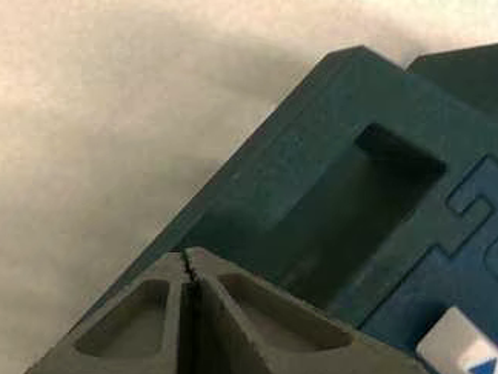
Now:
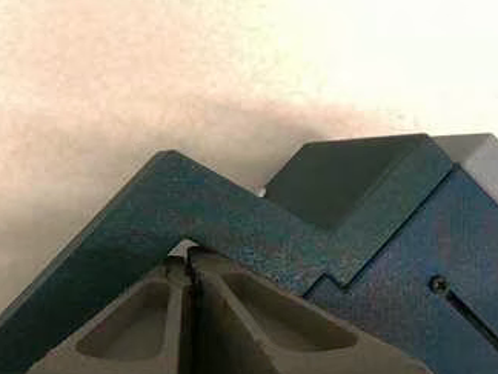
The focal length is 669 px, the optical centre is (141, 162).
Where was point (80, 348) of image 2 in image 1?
on the gripper
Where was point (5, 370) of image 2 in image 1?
moved
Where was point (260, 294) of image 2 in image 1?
on the gripper
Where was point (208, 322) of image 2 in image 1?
on the gripper
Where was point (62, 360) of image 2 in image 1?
on the gripper
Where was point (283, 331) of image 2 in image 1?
on the gripper
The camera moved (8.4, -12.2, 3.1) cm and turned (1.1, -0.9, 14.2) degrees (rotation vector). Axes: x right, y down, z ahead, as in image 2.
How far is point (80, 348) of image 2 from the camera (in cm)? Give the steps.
Same point in image 1: it moves with the camera, so can't triangulate
Depth by eye ≈ 9.0 cm
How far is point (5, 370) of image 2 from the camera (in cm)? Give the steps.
Same point in image 1: it moved, so can't triangulate
Depth by eye ≈ 13.4 cm
